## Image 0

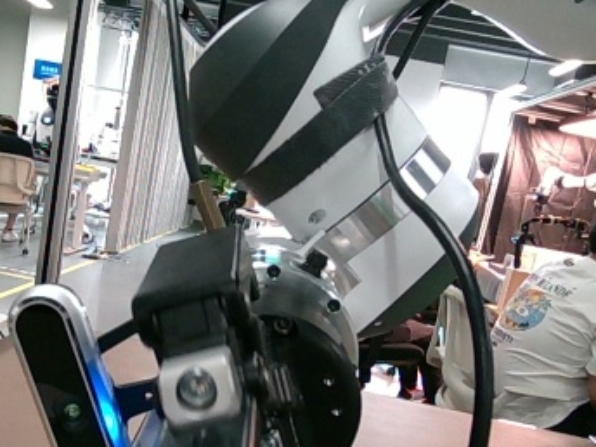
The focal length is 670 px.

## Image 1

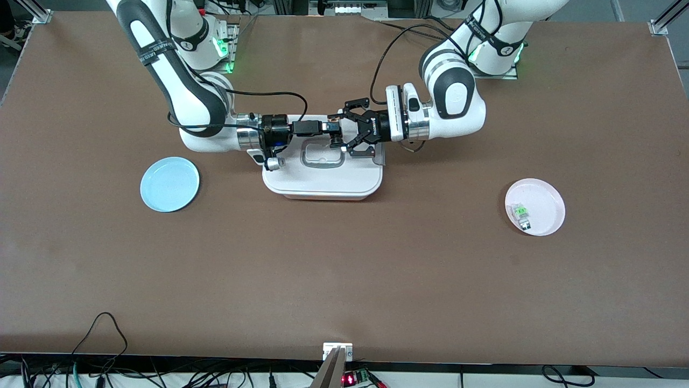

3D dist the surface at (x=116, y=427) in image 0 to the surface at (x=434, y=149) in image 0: 22.9 centimetres
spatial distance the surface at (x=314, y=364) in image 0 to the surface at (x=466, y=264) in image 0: 9.8 centimetres
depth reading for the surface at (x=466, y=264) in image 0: 33.1 centimetres
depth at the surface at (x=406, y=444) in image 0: 111.5 centimetres
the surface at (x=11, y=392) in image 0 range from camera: 97.3 centimetres
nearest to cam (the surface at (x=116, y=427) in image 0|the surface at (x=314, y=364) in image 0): the surface at (x=116, y=427) in image 0
